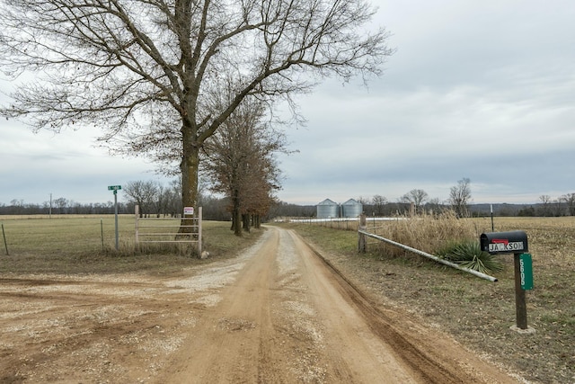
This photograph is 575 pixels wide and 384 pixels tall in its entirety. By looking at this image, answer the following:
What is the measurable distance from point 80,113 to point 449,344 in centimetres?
1408

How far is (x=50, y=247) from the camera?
625 inches

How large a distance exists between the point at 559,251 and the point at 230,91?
17.4 metres

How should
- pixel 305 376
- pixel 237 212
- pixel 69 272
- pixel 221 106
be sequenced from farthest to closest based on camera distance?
pixel 237 212, pixel 221 106, pixel 69 272, pixel 305 376

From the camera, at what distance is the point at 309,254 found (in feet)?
50.3

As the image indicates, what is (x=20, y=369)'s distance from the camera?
11.3 feet

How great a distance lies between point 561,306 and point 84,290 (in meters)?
8.49

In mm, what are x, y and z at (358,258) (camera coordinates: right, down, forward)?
(2554, 2377, 12641)

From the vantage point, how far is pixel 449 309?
18.9 feet

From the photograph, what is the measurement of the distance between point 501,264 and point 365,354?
636cm

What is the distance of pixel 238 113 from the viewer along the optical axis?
25469 mm

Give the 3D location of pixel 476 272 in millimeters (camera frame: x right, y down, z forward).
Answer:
(3991, 1706, 7461)

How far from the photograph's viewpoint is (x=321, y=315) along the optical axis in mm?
5512

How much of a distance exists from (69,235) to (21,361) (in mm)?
28953

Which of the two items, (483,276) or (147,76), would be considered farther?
(147,76)

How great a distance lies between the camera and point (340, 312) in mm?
5715

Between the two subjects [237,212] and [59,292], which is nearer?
[59,292]

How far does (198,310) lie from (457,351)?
12.2 ft

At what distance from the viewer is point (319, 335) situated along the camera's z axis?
4527 mm

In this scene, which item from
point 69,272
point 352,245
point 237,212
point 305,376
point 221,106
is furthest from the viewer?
point 237,212

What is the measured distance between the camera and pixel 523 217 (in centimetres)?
5972

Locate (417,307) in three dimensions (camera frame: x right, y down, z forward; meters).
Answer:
(2.22, 1.97, 6.04)

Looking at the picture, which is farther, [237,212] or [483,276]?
[237,212]
